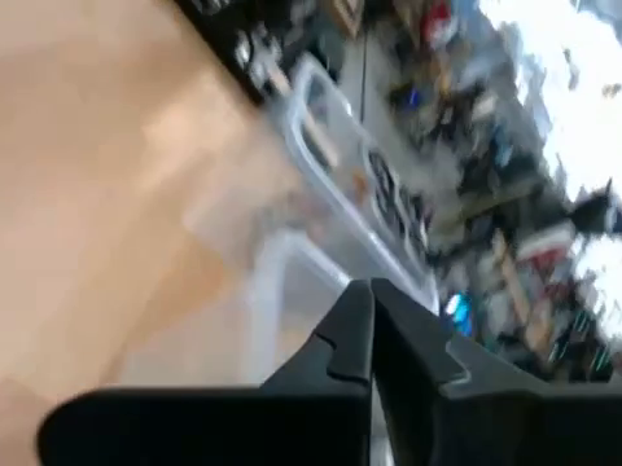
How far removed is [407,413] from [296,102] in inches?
11.74

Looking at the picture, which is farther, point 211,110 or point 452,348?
point 211,110

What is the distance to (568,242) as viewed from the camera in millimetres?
3163

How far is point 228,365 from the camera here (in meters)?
0.364

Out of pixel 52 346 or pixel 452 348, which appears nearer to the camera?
pixel 452 348

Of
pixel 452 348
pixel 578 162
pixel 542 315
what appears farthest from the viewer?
pixel 578 162

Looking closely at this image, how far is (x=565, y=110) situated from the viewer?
12.276 ft

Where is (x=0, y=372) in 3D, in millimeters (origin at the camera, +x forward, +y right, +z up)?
(228, -165, -74)

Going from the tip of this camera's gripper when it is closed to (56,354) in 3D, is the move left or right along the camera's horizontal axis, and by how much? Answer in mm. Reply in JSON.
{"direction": "left", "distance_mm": 165}

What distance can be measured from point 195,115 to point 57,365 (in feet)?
1.045

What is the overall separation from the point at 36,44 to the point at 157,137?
0.387 feet

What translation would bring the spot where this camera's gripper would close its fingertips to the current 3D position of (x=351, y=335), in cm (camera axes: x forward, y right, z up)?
(-3.5, -0.7, 0.0)

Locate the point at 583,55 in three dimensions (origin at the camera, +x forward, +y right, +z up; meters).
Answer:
(3.767, 2.524, 1.646)

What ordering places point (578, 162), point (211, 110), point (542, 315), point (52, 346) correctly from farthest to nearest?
point (578, 162) → point (542, 315) → point (211, 110) → point (52, 346)

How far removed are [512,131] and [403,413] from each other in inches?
177.19

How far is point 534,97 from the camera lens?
392.4 cm

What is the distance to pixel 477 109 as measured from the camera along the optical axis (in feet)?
13.845

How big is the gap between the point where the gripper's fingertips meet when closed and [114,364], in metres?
0.235

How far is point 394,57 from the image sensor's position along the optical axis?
4623 mm

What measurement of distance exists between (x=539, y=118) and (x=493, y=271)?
1.628 metres

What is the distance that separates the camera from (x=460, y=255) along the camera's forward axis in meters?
3.578

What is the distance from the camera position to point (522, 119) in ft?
13.033

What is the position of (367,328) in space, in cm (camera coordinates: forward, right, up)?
(7.8, 1.0, -1.8)

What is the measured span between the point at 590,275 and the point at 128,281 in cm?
370.1

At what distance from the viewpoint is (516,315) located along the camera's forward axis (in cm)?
313.1

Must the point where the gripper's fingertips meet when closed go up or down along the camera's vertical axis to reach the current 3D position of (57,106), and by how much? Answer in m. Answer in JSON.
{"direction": "up", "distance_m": 0.117}

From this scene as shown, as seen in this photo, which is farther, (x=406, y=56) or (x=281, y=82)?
(x=406, y=56)
